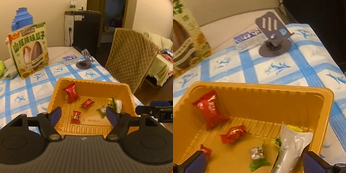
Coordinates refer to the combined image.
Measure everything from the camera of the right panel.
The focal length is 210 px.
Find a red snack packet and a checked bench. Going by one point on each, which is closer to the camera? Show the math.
Red snack packet: at (209, 110), depth ≈ 37.7 cm
Checked bench: at (278, 68), depth ≈ 46.6 cm
Depths: 37.7 < 46.6
Answer: red snack packet
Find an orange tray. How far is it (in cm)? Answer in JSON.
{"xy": [322, 112], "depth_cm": 26.2}
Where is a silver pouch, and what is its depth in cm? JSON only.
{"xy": [287, 160], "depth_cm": 27.6}
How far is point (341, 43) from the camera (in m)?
0.989
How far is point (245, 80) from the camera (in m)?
0.476
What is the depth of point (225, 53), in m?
0.593
